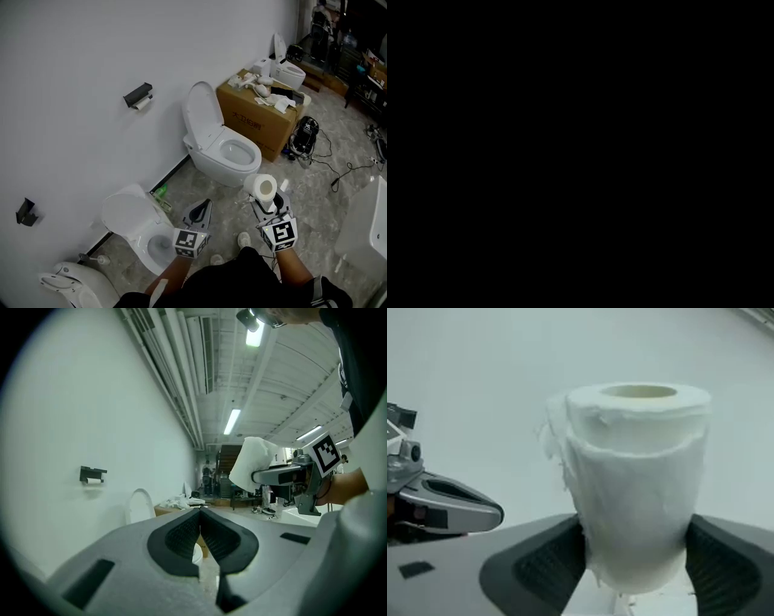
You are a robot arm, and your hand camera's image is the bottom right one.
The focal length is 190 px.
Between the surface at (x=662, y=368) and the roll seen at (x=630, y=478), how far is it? 117.7 cm
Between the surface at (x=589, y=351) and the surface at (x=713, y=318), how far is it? 106.8 cm
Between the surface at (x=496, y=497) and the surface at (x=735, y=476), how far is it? 153.0 cm
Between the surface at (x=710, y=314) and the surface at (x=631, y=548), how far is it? 171.3 cm
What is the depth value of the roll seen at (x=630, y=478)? 6.9 cm
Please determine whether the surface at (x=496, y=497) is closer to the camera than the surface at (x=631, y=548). no
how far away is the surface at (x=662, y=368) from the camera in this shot 98.5 cm
